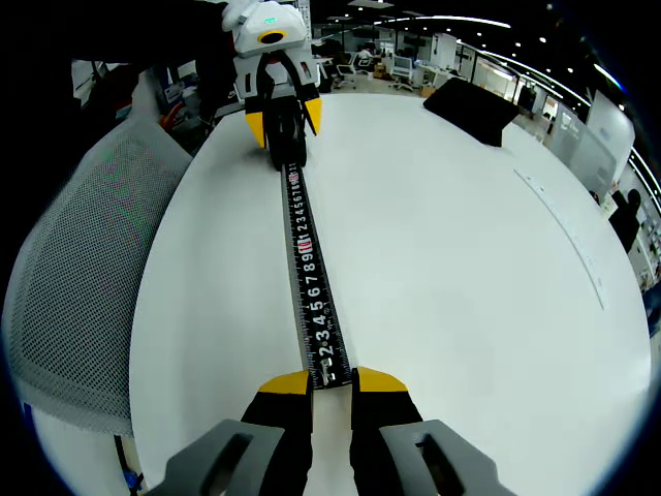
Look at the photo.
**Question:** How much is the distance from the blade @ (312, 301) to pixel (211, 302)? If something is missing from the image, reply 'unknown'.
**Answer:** 8.4 centimetres

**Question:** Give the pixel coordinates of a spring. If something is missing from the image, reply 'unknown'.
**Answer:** unknown

